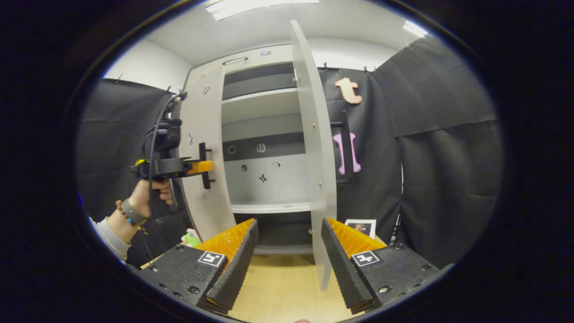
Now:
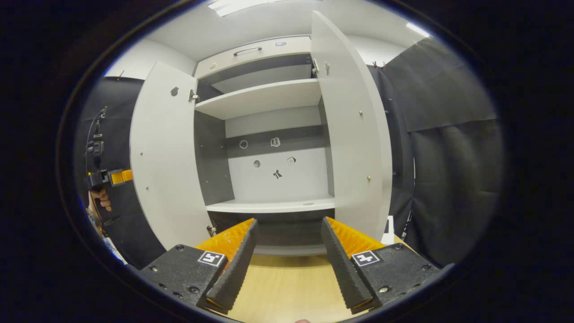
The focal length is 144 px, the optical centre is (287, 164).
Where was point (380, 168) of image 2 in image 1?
[325, 174]
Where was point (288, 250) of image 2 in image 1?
[271, 249]
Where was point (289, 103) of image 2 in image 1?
[274, 111]
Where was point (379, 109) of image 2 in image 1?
[325, 122]
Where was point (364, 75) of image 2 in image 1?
[317, 90]
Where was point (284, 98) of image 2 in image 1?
[267, 106]
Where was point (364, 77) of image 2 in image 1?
[315, 92]
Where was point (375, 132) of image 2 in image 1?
[321, 142]
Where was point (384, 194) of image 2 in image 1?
[331, 198]
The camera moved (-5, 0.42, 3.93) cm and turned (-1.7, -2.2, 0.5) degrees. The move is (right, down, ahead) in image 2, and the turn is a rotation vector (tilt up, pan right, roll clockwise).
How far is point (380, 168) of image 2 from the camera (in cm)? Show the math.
Match in image 1: (325, 174)
Lens distortion: too large to triangulate
Estimated depth ≈ 14.0 cm
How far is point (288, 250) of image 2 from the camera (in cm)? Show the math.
Match in image 1: (271, 249)
Lens distortion: too large to triangulate
Estimated depth ≈ 48.8 cm
